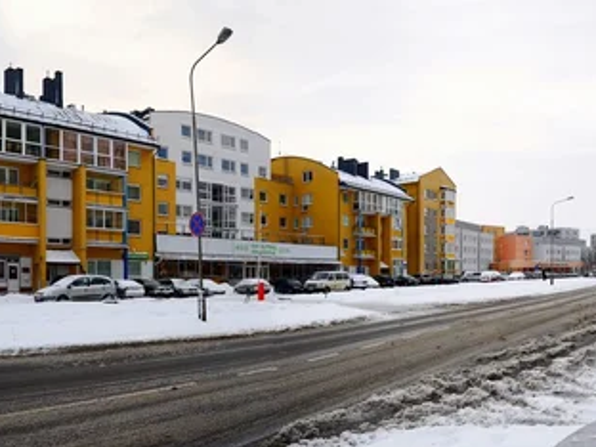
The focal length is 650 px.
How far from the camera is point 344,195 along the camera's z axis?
246 feet

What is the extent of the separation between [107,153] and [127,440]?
42.5 meters

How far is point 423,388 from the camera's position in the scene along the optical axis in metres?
9.25

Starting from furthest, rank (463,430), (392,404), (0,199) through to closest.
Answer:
(0,199) → (392,404) → (463,430)

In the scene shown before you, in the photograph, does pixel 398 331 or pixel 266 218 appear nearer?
pixel 398 331

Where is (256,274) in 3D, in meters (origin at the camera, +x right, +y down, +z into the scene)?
(-3.81, 4.70, 60.29)

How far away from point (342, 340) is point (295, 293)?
32.0 meters

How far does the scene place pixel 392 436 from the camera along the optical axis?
6414 millimetres

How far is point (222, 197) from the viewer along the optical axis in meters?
63.3

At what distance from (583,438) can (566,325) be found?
1825cm

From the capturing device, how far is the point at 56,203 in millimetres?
44011

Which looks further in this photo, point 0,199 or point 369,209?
point 369,209

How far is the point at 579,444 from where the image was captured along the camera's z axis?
3195mm

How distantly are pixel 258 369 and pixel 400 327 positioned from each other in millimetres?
9446

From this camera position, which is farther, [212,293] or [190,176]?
[190,176]

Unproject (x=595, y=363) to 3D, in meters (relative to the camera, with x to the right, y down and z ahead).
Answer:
(5.35, 2.53, 11.64)

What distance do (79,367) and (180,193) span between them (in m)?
46.9

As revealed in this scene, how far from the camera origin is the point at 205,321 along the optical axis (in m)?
20.2

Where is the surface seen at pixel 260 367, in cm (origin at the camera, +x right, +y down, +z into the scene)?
(-68, 264, 1186)

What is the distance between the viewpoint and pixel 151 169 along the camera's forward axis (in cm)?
5180

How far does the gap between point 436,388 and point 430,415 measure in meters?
1.80

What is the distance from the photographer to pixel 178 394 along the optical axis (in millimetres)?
9167

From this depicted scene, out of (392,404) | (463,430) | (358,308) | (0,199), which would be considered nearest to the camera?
(463,430)
